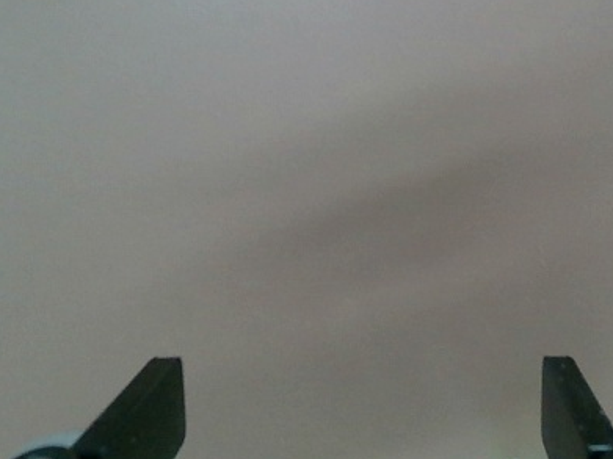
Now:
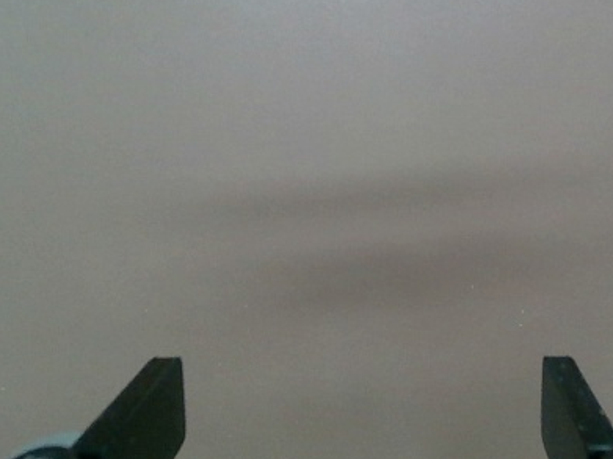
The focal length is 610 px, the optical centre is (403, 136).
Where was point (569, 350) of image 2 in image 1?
[591, 267]
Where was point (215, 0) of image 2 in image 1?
[131, 7]
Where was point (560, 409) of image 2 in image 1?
on the gripper
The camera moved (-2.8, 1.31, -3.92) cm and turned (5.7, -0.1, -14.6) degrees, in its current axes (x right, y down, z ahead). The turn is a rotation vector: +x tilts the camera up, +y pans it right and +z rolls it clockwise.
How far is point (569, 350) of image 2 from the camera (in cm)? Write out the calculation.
In image 1: (591, 267)
Lens distortion: small
Corrected for the turn = (591, 267) rotated by (-5.7, 0.1, 14.6) degrees = (550, 377)
Parallax in y = 377 − 350 = 27 px
Pixels from centre = 377 − 136 = 241 px
Depth = (focal length × move down − pixels from centre × move ahead) / parallax = (610 × 1.31 − 241 × (-3.92)) / 27 = (799.1 − (-944.72)) / 27 = 1743.82 / 27 = 64.6 cm
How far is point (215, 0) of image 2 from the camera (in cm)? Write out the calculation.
In image 1: (131, 7)
Lens distortion: small
Corrected for the turn = (131, 7) rotated by (-5.7, 0.1, 14.6) degrees = (171, 6)
Parallax in x = 171 − 215 = -44 px
Pixels from centre = 171 − 403 = -232 px
Depth = (focal length × move right − pixels from centre × move ahead) / parallax = (610 × (-2.8) − (-232) × (-3.92)) / (-44) = (-1708 − 909.44) / (-44) = -2617.44 / (-44) = 59.5 cm
